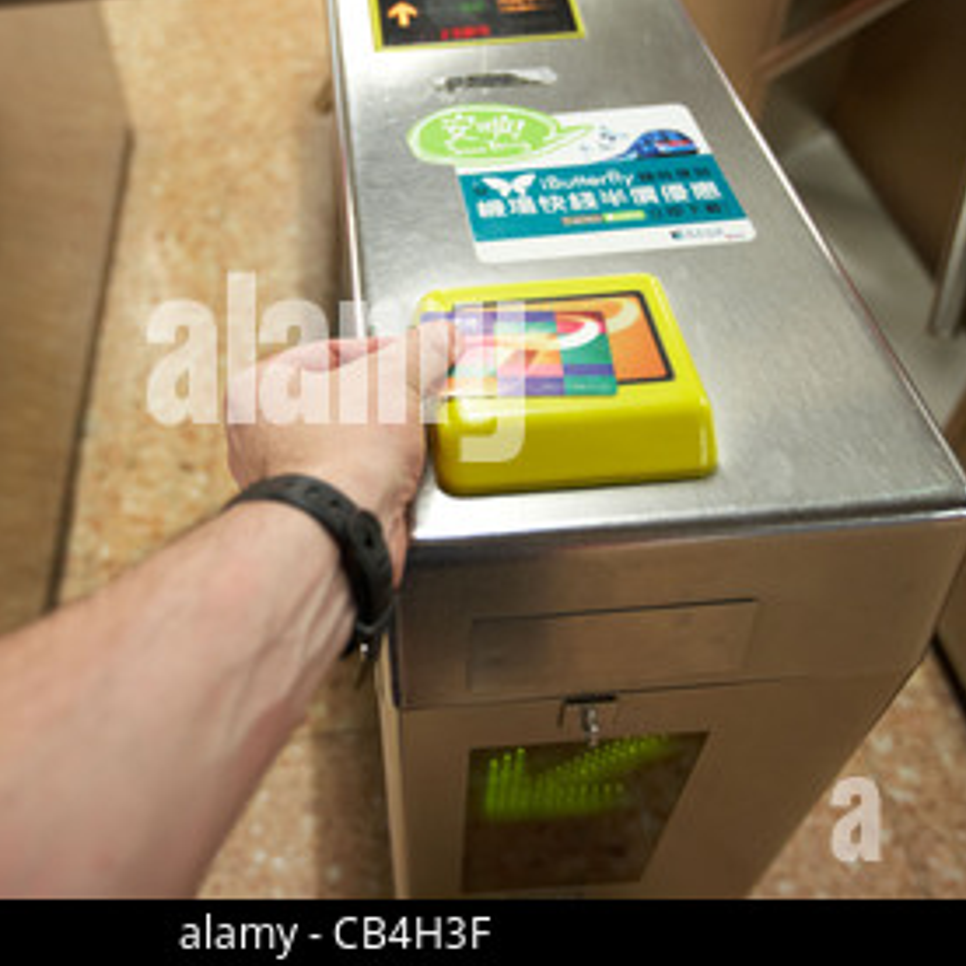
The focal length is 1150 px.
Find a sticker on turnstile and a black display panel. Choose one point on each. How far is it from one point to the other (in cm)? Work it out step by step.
Sticker on turnstile: pixel (582, 180), depth ≈ 59.7 cm
Black display panel: pixel (474, 1), depth ≈ 71.0 cm
Offset in the image plane ≈ 14.0 cm
Depth offset = 71.0 − 59.7 = 11.3 cm
Straight-line distance = √(offset in the image plane² + depth offset²) = √(14.0² + 11.3²) = 18.0 cm
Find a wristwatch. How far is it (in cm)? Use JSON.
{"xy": [348, 544], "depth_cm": 45.7}
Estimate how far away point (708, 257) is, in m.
0.566
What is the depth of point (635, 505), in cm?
49.3
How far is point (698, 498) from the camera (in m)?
0.493
